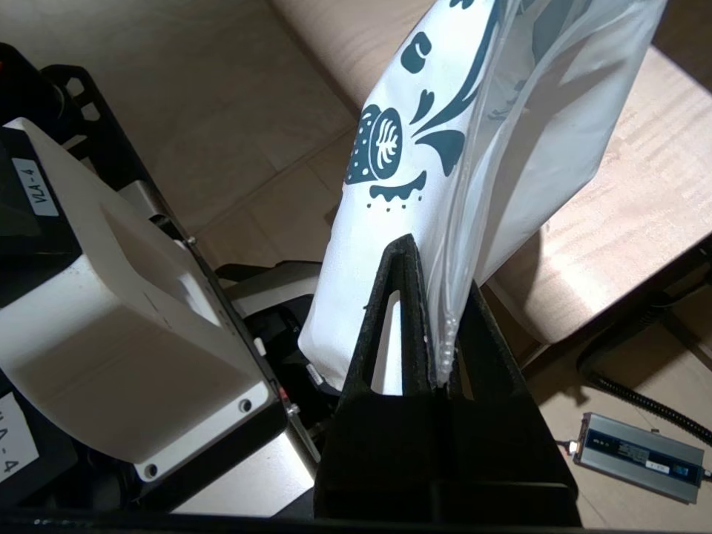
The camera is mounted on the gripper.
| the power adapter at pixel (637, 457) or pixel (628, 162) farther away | The power adapter at pixel (637, 457). |
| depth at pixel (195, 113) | 1.411 m. |
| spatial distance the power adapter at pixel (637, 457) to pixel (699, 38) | 0.768 m. |
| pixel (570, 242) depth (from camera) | 0.350 m. |
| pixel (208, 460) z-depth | 0.421 m. |
